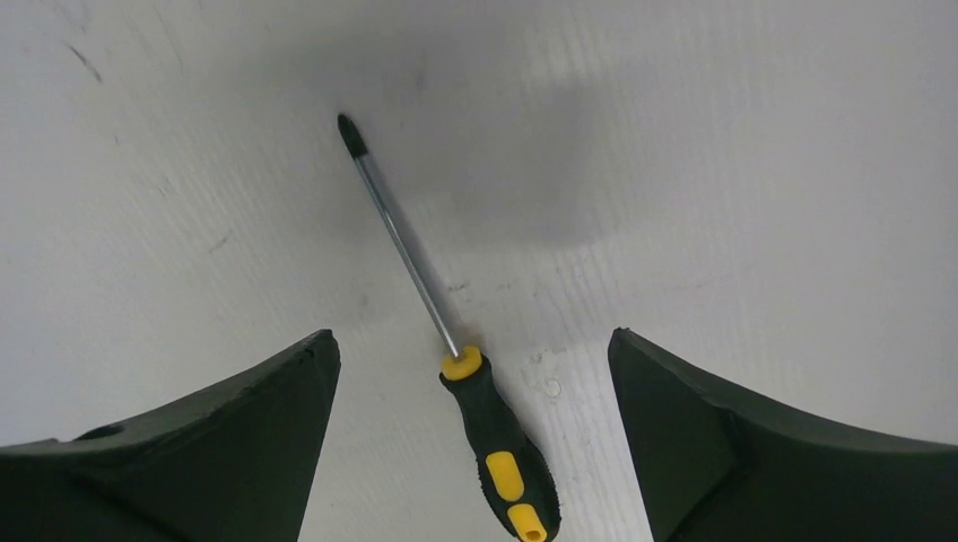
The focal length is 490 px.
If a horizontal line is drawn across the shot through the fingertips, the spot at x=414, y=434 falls below it.
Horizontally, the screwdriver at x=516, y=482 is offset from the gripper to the right.
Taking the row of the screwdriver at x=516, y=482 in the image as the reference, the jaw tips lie above it.
